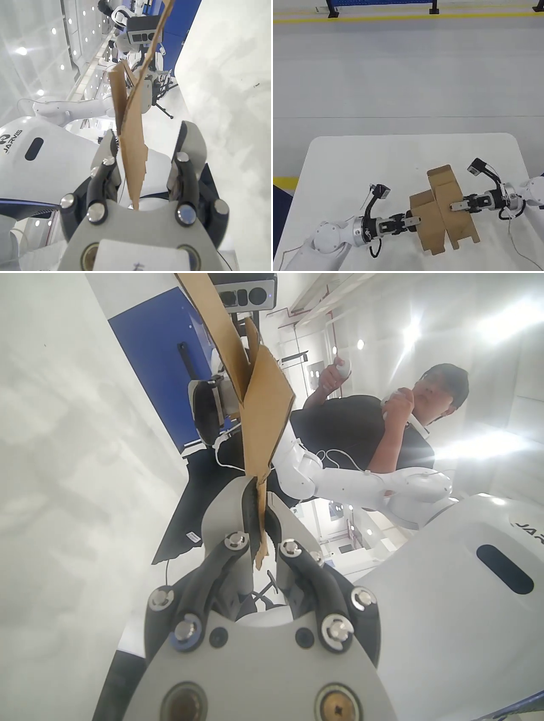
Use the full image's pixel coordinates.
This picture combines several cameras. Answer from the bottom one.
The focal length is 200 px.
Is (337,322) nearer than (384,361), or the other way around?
(384,361)

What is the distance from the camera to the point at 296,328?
6.284m

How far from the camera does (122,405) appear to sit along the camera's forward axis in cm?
38.9

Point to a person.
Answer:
(383, 426)

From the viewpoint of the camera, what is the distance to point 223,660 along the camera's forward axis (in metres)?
0.052

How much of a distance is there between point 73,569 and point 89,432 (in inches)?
7.90

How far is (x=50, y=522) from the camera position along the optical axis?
8.06 inches

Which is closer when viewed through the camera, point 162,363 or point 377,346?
point 162,363

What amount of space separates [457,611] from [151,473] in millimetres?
536

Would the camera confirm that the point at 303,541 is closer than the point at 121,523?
Yes

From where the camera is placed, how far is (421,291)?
3542 mm

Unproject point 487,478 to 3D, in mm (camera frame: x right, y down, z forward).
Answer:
(4149, -337, 3484)

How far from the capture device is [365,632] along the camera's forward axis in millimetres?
62

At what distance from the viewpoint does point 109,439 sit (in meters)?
0.329

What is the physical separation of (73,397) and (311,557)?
395 millimetres

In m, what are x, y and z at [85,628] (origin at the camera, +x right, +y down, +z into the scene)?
(-0.192, 0.142, 0.204)

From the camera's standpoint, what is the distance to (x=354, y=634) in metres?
0.062

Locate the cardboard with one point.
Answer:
(261, 417)

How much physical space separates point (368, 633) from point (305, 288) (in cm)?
827.3
